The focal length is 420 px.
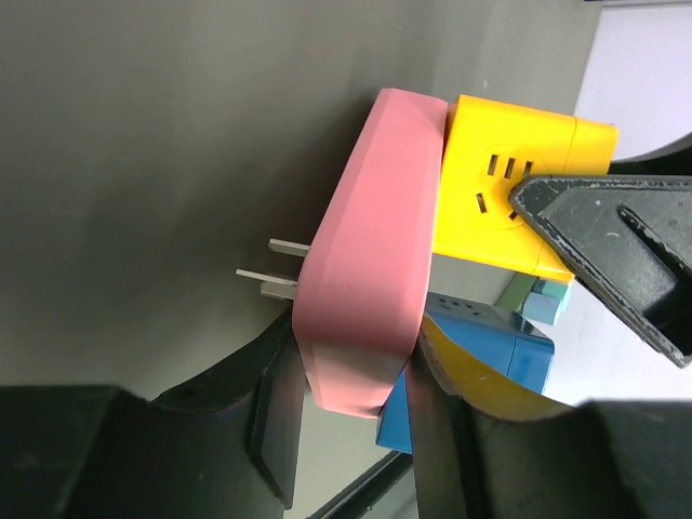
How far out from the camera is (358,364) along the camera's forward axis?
0.113m

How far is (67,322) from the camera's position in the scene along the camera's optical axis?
104mm

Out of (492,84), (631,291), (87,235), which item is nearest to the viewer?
(87,235)

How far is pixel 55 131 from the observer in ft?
0.301

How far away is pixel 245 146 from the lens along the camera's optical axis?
13.8 cm

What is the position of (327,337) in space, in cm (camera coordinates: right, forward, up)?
(-0.6, 10.2, -1.9)

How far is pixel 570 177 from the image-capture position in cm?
14.4

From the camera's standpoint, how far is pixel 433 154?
0.455ft

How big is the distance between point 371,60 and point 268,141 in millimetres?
71

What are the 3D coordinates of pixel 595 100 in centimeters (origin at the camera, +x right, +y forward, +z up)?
(45.0, 77.1, 29.6)

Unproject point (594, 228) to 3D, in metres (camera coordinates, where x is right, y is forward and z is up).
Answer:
(0.085, 0.147, 0.011)

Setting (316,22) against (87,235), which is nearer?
(87,235)

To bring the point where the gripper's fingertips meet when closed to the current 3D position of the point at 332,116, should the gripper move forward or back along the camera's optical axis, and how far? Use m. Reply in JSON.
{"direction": "forward", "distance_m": 0.023}

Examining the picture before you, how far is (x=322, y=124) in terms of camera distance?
0.169 metres

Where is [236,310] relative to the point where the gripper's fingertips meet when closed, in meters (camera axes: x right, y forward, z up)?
(-0.043, 0.005, 0.001)

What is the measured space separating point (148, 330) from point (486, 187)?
0.398 ft

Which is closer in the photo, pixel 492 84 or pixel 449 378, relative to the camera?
pixel 449 378

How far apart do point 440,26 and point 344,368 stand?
0.202 m

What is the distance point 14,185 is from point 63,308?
0.103 ft

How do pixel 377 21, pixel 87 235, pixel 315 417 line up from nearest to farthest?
1. pixel 87 235
2. pixel 377 21
3. pixel 315 417

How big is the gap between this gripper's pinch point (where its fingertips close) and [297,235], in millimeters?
44

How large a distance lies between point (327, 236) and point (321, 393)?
6.4 centimetres

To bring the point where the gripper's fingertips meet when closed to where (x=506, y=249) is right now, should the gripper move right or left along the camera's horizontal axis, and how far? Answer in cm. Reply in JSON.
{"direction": "right", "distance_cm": 5.6}

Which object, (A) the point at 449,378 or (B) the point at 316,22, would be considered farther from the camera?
(B) the point at 316,22

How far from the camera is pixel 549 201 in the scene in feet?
0.479

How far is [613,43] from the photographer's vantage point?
76.0 cm

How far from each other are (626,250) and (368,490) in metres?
0.289
